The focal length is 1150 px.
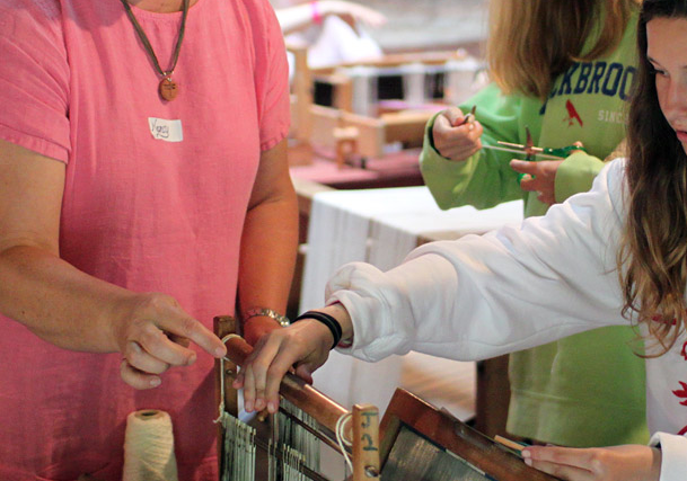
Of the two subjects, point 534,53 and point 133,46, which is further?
point 534,53

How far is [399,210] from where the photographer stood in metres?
2.93

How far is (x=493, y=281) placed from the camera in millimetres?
1520

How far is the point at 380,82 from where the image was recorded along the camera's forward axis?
4.64 m

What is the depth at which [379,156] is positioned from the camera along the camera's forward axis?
4.18 meters

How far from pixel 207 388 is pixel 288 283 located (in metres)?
0.18

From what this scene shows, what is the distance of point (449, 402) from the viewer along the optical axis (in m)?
2.88

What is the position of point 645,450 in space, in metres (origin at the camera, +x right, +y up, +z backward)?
(0.30, -0.21, -1.13)

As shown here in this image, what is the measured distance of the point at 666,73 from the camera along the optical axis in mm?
1345

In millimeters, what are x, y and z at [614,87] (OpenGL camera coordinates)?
(432, 245, -1802)

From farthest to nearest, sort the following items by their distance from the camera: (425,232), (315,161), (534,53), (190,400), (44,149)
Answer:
(315,161) → (425,232) → (534,53) → (190,400) → (44,149)

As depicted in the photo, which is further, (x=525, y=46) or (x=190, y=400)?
(x=525, y=46)

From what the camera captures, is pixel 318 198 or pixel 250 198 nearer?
pixel 250 198

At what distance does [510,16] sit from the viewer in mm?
1959

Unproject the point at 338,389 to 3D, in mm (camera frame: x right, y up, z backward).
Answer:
(-10, -368, -2873)

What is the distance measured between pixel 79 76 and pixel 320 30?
439cm

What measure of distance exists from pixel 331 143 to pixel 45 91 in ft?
9.88

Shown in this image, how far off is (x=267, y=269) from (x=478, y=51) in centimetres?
481

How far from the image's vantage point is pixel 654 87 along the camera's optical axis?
1444mm

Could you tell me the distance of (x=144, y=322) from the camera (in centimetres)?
118

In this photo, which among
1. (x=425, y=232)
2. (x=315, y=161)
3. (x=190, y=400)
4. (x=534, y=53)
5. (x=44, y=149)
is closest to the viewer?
(x=44, y=149)

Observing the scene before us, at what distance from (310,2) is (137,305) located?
4733 millimetres

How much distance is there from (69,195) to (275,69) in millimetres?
351
